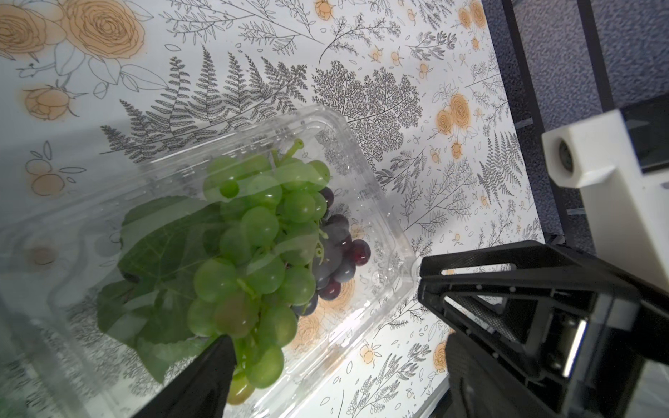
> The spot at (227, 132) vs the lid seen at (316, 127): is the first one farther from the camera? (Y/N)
N
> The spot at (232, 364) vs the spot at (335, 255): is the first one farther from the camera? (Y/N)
N
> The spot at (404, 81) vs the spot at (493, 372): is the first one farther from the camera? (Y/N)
Y
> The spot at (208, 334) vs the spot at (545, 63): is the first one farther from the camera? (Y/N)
N
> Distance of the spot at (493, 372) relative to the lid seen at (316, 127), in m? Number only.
0.199
